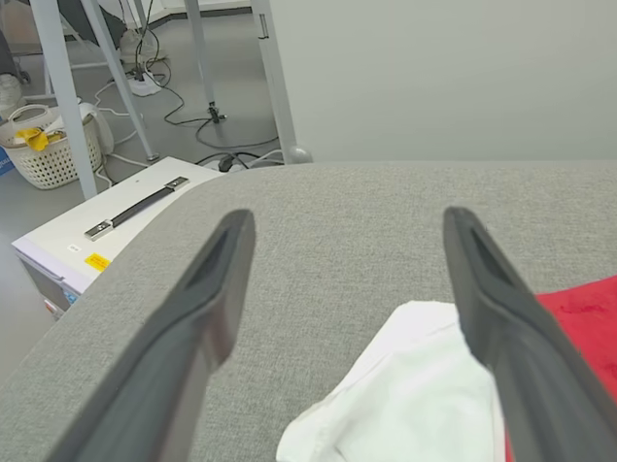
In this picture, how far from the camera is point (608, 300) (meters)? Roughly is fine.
Around 0.24 m

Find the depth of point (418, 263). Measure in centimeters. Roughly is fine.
Around 31 cm

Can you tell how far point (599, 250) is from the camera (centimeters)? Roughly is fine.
Around 29 cm

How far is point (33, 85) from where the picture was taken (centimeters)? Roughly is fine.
Around 189 cm

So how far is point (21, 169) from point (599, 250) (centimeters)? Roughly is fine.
Around 130 cm

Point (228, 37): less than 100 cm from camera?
No

